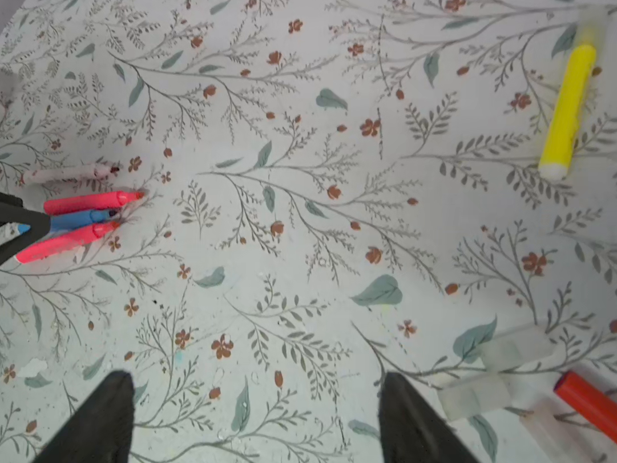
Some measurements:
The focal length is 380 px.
When packing items in order from the camera's right side to its left side, would the gripper be packed before the yellow pen seen at (558,150)? No.
If the camera pans steadily, which direction, left or right, makes the yellow pen seen at (558,150) drop out of view soonest? Left.
If the gripper moved left, as seen from its wrist camera, would that carry it toward the pink pen seen at (113,200)? Yes.
